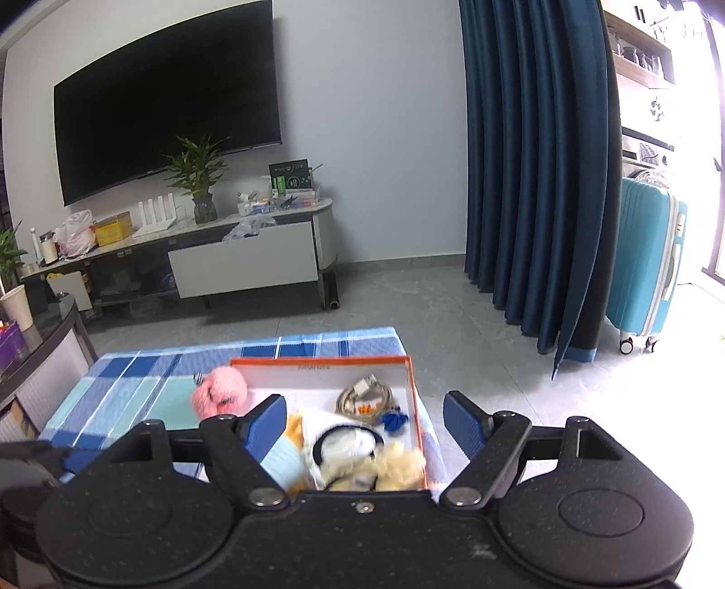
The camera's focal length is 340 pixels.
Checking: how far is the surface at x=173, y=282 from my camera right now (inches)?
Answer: 50.4
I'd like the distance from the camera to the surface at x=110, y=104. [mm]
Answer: 1032
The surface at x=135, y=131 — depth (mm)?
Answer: 1129
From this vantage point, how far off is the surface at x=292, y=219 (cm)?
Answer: 118.4
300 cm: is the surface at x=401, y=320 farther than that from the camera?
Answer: no
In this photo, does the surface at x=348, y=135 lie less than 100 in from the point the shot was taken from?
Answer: yes
